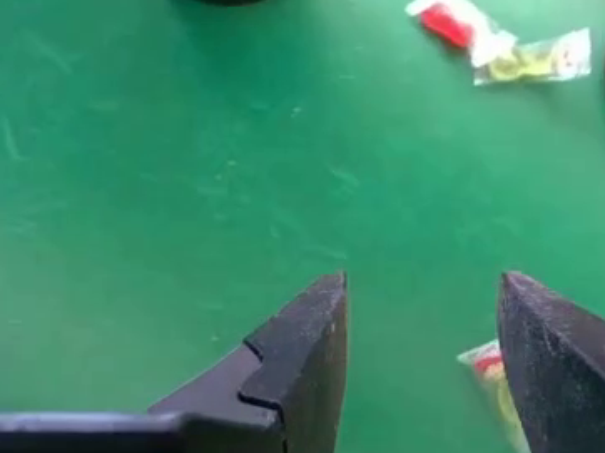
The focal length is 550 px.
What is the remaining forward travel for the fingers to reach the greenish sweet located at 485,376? 16.2 centimeters
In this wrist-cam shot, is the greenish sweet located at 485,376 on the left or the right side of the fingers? right
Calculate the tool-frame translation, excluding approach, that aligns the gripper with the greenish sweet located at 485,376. 4.6 centimeters to the right, 14.3 centimeters down
